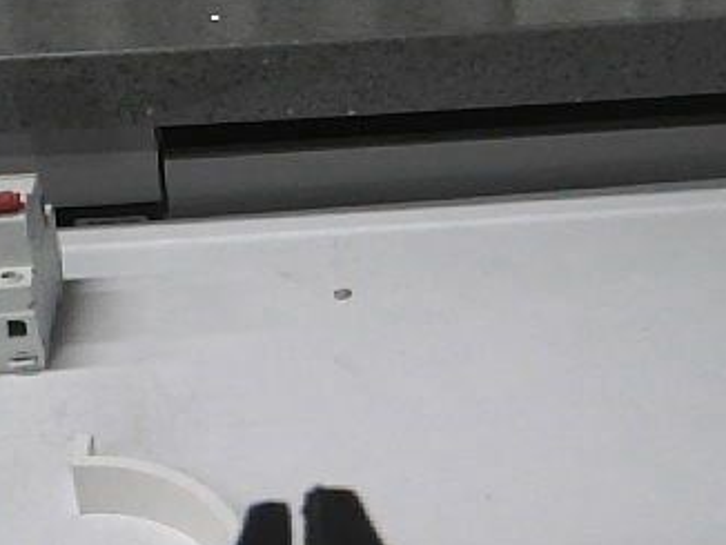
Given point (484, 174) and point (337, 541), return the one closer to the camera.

Point (337, 541), it seems.

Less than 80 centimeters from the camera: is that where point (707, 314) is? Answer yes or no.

Yes.

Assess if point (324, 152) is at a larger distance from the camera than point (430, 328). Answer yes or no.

Yes.

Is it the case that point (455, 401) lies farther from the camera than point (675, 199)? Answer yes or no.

No.

